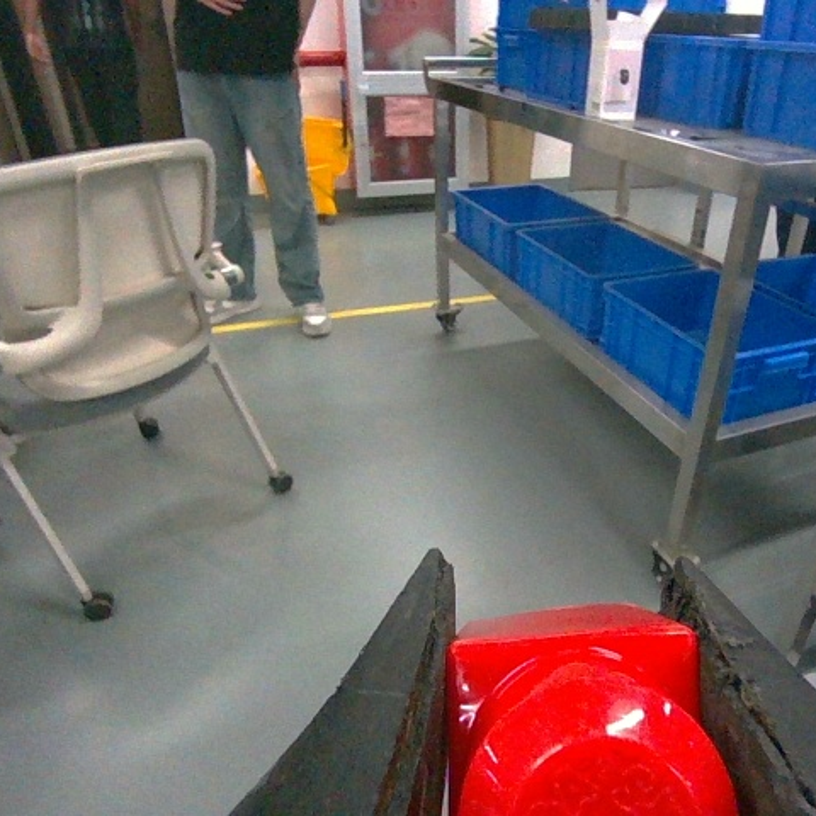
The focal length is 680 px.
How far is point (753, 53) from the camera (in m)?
1.345
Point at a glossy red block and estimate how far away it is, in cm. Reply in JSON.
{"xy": [577, 704], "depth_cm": 7.1}
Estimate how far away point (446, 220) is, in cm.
237.7
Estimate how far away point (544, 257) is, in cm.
176.3
